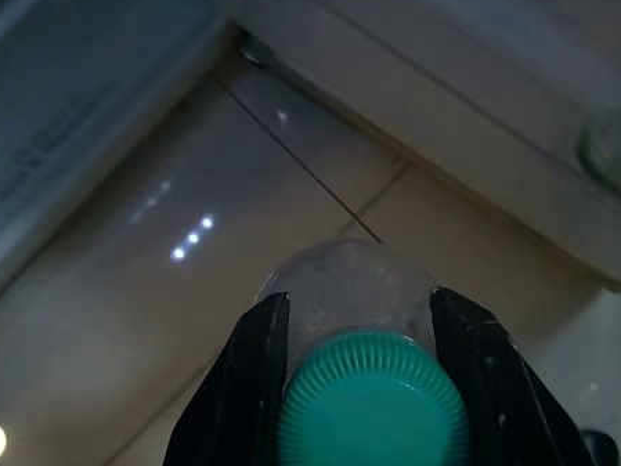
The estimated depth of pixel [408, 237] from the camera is 0.70 meters.
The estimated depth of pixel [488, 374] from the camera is 0.08 meters.
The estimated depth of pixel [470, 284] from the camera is 0.69 meters.
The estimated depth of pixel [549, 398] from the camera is 0.07 meters.
